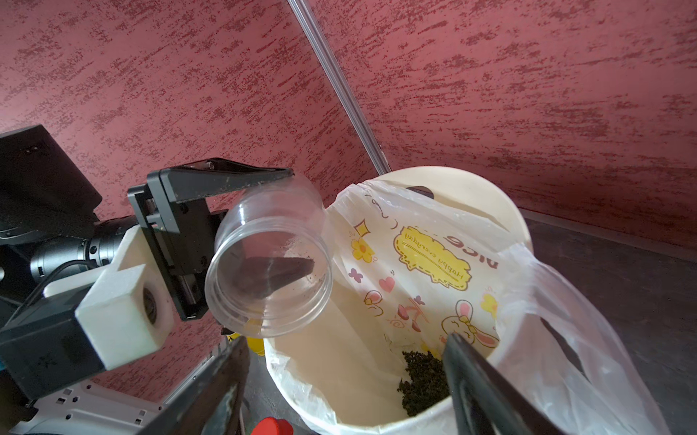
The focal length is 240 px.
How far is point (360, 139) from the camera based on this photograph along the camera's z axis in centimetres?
83.4

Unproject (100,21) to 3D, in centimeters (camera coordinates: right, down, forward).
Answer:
(-48.2, -35.2, 48.1)

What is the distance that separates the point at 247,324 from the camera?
0.415ft

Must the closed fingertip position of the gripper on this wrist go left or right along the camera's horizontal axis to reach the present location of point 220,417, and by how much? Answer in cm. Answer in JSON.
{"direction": "left", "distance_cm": 4.0}

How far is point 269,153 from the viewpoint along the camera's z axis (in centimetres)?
70.1

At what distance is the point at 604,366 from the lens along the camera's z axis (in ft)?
0.431

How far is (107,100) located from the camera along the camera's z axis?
1.683 feet

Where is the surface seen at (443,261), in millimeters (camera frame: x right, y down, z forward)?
(130, 59, 320)

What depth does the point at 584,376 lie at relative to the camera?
0.146m

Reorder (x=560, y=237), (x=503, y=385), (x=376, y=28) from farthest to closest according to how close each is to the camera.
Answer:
(x=376, y=28) > (x=560, y=237) > (x=503, y=385)

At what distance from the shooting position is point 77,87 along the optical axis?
0.487 m

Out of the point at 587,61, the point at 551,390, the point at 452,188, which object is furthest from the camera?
the point at 587,61

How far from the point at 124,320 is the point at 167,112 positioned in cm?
62.1

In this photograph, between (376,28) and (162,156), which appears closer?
(376,28)

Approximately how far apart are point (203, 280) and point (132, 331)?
8.7cm

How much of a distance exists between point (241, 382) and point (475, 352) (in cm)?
8.2

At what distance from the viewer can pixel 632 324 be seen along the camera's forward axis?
32.9cm

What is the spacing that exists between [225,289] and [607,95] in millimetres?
477

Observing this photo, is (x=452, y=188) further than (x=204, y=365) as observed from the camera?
No

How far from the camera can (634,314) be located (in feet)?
1.097

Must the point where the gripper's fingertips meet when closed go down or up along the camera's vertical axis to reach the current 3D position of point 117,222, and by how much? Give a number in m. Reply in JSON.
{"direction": "up", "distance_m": 0.043}

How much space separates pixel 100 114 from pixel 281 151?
39.0 centimetres

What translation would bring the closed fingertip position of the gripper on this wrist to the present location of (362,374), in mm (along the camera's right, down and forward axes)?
(24, 153, 235)

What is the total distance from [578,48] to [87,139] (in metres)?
0.859

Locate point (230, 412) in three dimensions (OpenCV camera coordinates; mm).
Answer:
(-38, 62, 81)

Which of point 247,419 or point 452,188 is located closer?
point 452,188

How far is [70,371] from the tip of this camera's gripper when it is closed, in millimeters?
110
